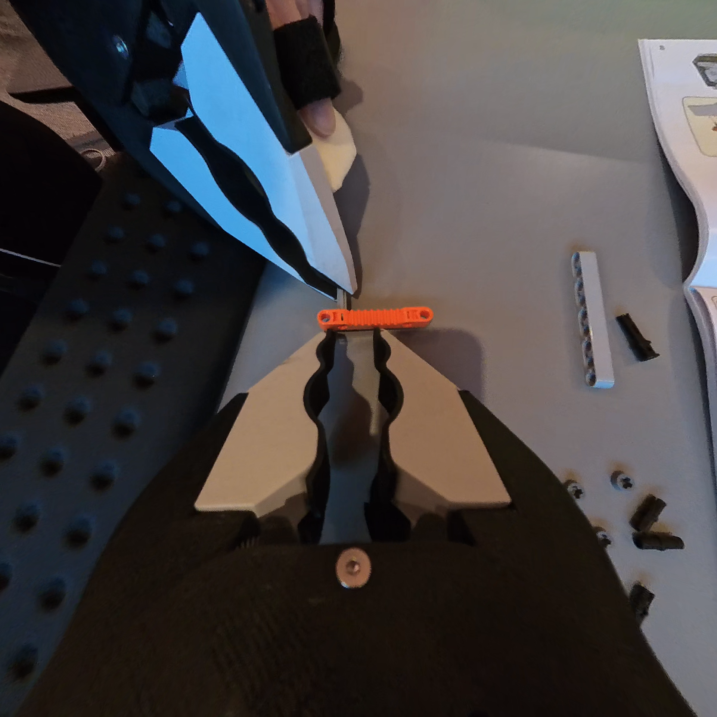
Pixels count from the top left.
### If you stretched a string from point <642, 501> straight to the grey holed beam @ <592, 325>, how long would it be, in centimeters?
7.9 centimetres

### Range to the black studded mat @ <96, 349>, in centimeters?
14.0 centimetres

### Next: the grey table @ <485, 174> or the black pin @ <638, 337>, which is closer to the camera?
The black pin

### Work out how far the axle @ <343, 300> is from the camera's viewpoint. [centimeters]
15.2 centimetres

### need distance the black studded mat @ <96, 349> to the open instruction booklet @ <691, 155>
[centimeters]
32.3 centimetres

